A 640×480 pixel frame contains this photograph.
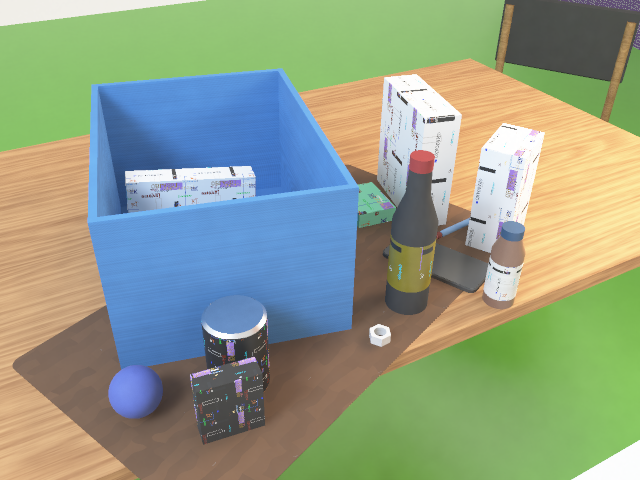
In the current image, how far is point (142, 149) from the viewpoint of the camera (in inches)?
42.09

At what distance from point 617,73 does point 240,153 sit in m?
1.51

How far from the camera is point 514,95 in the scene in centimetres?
155.8

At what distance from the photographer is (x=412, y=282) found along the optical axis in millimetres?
867

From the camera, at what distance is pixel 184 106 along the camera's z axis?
1048mm

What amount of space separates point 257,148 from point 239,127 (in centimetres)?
5.2

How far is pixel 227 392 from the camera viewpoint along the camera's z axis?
688 mm

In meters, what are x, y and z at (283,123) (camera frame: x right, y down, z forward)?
(-0.060, -0.193, 1.075)

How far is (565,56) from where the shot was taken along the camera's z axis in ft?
7.05

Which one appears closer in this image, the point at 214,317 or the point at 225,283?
the point at 214,317

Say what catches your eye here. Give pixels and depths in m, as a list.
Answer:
- nut (379, 331): 0.863 m
- bottle (413, 240): 0.829 m

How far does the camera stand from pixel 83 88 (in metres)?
3.66

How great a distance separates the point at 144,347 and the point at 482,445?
1172mm

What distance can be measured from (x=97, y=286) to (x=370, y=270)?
1.320ft

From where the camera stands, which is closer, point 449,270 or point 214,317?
point 214,317

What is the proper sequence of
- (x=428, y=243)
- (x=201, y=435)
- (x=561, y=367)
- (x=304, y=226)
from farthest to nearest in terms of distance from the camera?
(x=561, y=367) → (x=428, y=243) → (x=304, y=226) → (x=201, y=435)

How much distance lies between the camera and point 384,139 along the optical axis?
1141 mm

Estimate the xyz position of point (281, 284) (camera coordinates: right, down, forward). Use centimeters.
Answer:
(-4.7, 5.5, 80.0)
